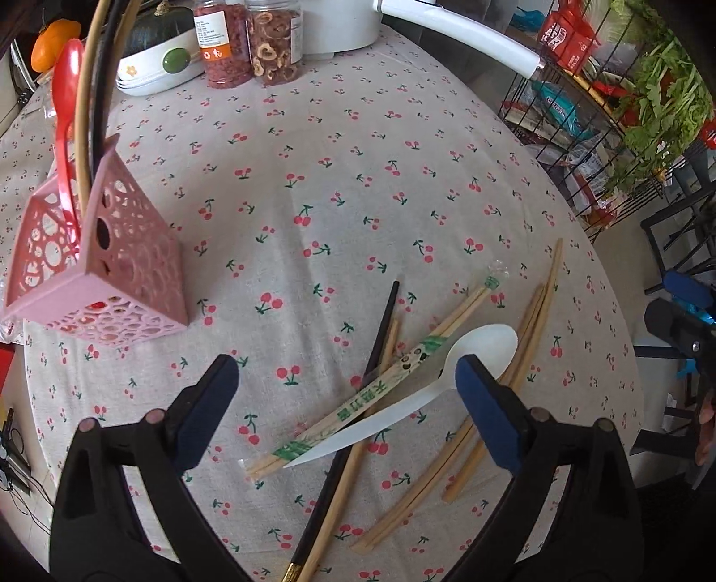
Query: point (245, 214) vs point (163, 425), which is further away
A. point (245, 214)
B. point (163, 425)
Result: A
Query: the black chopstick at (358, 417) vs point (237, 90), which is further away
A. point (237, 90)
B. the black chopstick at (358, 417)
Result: A
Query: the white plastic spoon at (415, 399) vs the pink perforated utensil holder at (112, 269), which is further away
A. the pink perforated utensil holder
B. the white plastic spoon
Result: B
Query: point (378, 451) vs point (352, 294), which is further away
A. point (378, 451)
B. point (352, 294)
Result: B
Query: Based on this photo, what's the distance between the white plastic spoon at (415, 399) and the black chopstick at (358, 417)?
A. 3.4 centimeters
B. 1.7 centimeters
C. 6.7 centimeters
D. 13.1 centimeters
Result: A
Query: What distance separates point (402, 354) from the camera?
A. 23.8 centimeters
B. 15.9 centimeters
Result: B
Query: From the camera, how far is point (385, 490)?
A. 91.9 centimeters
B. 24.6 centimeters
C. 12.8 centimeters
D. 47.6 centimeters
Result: C
